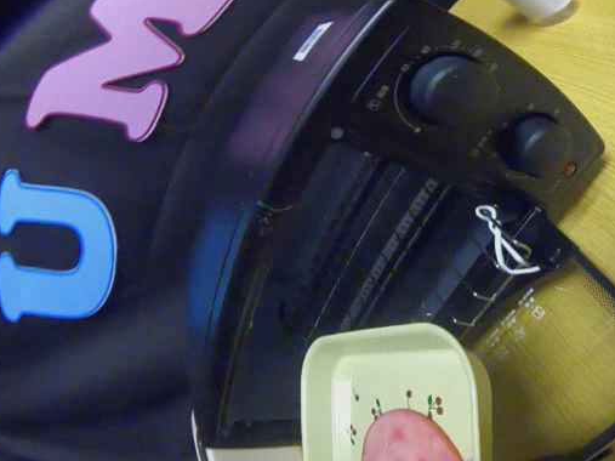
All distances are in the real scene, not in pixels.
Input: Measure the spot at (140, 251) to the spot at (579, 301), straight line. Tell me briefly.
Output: ~72.2 centimetres
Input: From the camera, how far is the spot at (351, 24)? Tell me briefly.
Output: 14.9 centimetres or so.
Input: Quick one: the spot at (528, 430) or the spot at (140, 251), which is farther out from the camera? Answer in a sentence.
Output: I think the spot at (140, 251).
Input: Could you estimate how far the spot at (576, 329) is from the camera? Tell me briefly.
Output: Approximately 19.9 centimetres.
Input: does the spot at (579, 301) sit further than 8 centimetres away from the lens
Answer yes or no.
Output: Yes.
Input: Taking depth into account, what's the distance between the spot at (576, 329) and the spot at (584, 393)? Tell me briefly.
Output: About 4.9 centimetres apart.
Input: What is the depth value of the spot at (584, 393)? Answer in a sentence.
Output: That's 17.9 centimetres.
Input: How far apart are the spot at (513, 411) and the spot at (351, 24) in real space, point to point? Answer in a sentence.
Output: They're about 28.8 centimetres apart.
